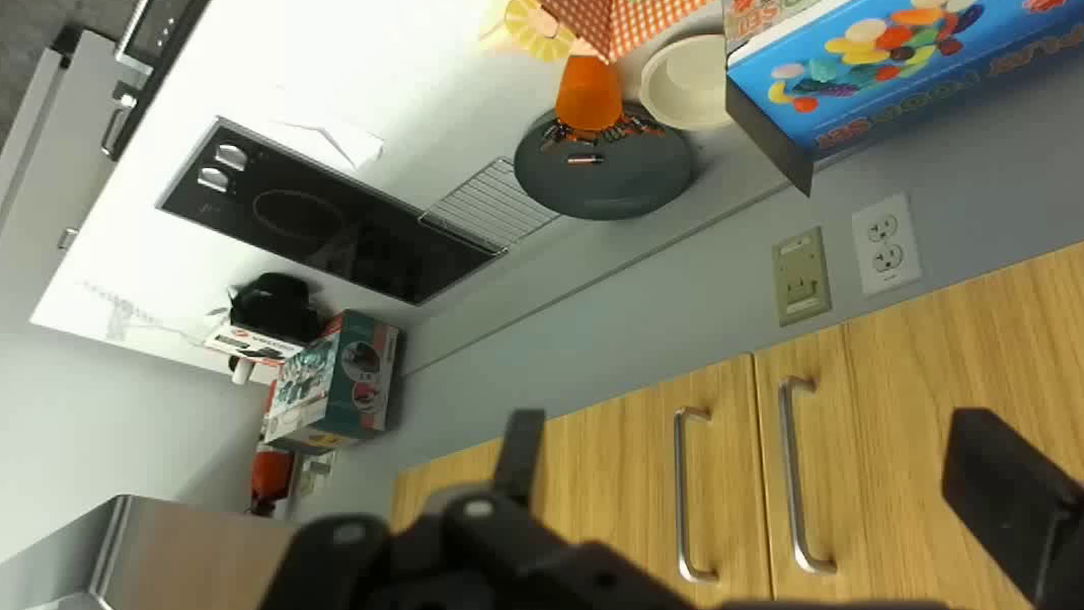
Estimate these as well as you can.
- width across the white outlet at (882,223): 6.5 centimetres
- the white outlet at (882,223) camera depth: 85.6 centimetres
